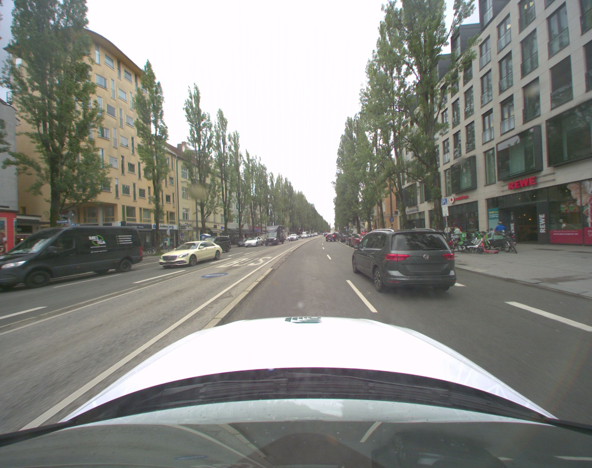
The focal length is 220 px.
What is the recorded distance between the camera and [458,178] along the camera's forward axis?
32611mm

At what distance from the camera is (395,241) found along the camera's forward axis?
5093 millimetres

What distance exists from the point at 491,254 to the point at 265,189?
56999mm

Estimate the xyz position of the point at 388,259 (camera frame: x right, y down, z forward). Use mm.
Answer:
(2049, 599, 5124)

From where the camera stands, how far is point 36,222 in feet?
76.1

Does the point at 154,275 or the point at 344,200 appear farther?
the point at 344,200

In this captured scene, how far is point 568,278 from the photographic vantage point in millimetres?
6234

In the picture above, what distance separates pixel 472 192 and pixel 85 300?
28.6 m

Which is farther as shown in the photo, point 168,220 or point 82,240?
point 168,220

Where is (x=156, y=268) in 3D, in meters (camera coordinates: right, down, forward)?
(-8.78, 2.17, 13.52)

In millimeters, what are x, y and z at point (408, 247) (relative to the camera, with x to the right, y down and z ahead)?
(2429, 326, 4992)

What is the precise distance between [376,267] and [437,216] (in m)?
13.8

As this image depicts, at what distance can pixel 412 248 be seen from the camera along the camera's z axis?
16.1ft

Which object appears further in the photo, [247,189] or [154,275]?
[247,189]

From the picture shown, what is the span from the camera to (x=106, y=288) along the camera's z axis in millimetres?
7934

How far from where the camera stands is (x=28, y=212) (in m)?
26.2

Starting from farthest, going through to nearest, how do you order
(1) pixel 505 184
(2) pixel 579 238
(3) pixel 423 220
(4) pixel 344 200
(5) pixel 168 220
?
(4) pixel 344 200, (5) pixel 168 220, (3) pixel 423 220, (1) pixel 505 184, (2) pixel 579 238

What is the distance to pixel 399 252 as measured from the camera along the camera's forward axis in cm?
489

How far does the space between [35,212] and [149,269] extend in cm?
2608

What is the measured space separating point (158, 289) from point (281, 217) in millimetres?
71376

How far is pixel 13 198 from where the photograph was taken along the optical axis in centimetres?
2307

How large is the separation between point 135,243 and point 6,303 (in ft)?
23.6

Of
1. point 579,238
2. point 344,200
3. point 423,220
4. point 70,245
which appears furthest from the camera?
point 344,200
